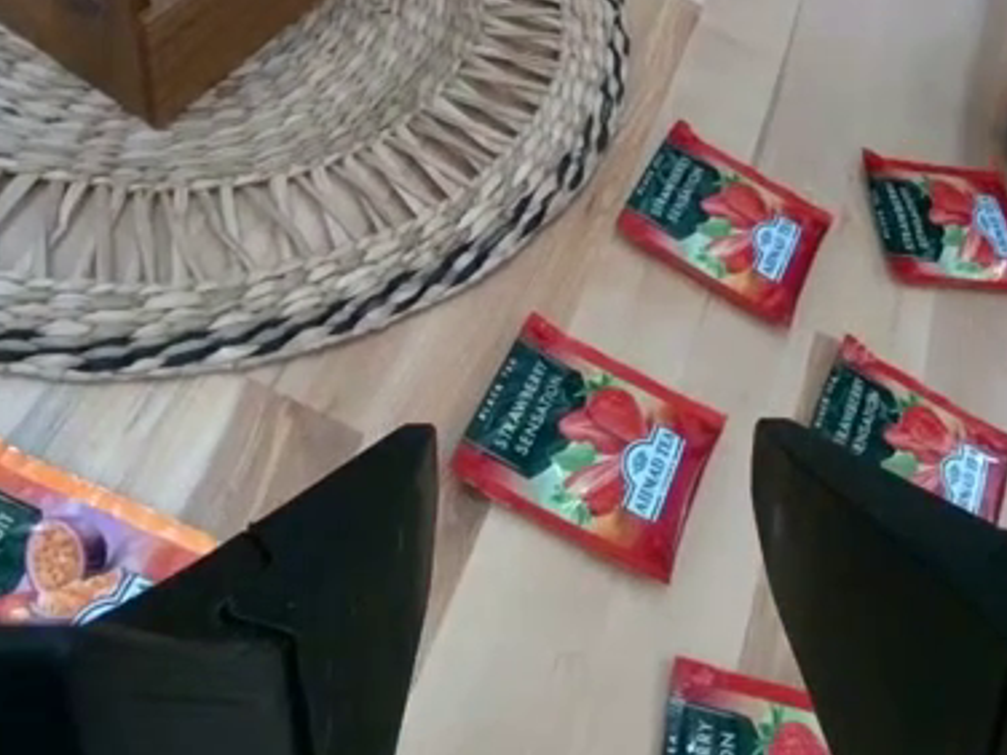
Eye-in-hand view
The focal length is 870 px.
Give me the width of the strawberry sachet at pixel (585, 451), please. In inches, please. -> 2.9
